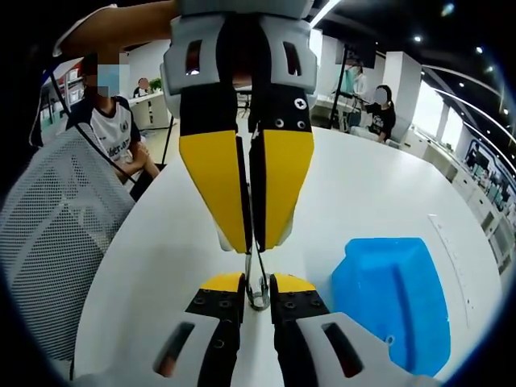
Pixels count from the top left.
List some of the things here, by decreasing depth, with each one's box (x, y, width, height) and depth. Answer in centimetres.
white cabinet: [129, 92, 43, 38]; 255.6 cm
green plant: [149, 77, 13, 13]; 240.8 cm

